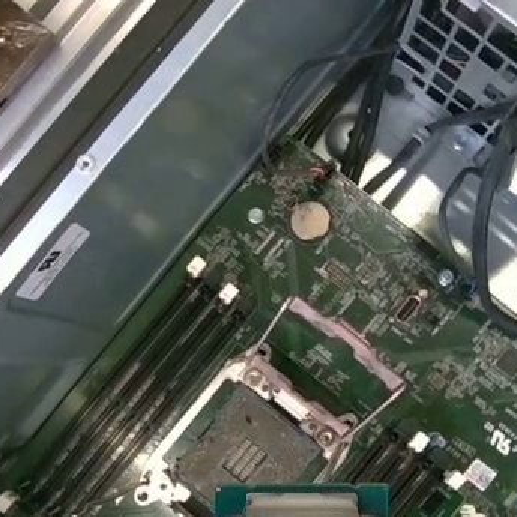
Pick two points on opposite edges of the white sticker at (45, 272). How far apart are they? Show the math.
Actual size ≈ 3.0 cm
Endpoints: (24, 298), (82, 227)
Apparent size = √((82 − 24)² + (298 − 227)²) = 92 px
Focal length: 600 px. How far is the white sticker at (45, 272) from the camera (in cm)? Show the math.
Distance = focal length × actual size / apparent size = 600 × 3.0 / 92 = 19.6 cm
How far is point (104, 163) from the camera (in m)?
0.157
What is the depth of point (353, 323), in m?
0.301
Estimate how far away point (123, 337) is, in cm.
30.5
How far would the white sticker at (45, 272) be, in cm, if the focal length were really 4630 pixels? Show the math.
Distance = focal length × actual size / apparent size = 4630 × 3.0 / 92 = 151.0 cm
